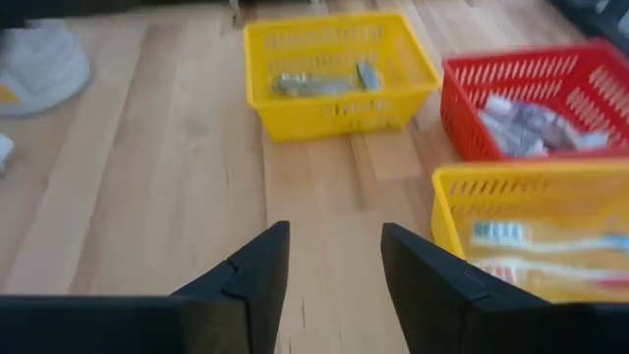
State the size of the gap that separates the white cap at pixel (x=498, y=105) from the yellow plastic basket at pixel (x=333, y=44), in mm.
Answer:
63 millimeters
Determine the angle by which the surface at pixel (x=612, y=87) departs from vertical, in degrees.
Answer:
11 degrees
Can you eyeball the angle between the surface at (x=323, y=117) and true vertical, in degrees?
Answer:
7 degrees
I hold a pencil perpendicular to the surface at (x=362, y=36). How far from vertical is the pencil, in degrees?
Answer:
76 degrees
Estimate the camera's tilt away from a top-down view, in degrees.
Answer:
34 degrees
